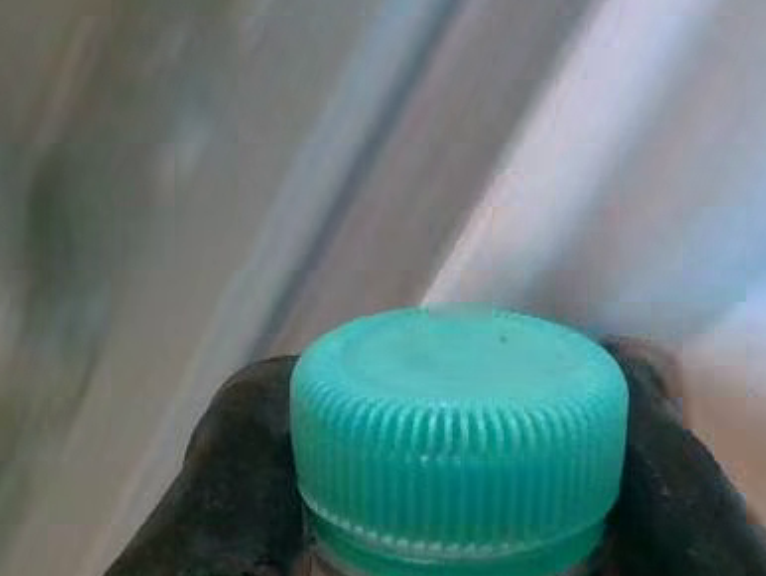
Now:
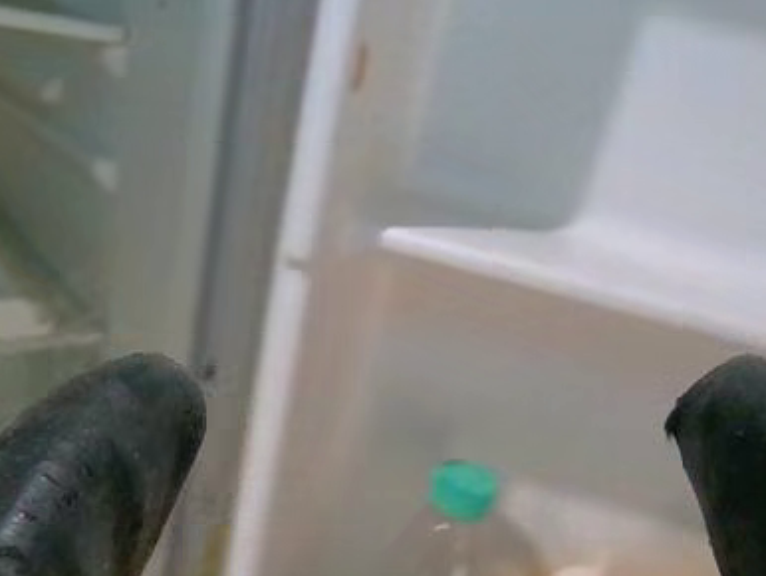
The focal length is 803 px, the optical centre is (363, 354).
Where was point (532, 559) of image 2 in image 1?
out of view
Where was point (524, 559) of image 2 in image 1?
out of view
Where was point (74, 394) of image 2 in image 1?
on the gripper
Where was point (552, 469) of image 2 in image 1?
out of view
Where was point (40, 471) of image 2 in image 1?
on the gripper
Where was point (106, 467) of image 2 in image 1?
on the gripper
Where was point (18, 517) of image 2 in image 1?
on the gripper
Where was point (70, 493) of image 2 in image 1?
on the gripper
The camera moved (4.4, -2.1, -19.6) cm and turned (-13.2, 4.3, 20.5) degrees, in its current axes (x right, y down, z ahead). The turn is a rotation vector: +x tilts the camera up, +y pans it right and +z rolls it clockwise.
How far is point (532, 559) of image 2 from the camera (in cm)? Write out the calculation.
In image 1: out of view, so can't triangulate
Depth ≈ 38.9 cm
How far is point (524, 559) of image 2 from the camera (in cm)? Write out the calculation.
In image 1: out of view, so can't triangulate
Depth ≈ 39.0 cm
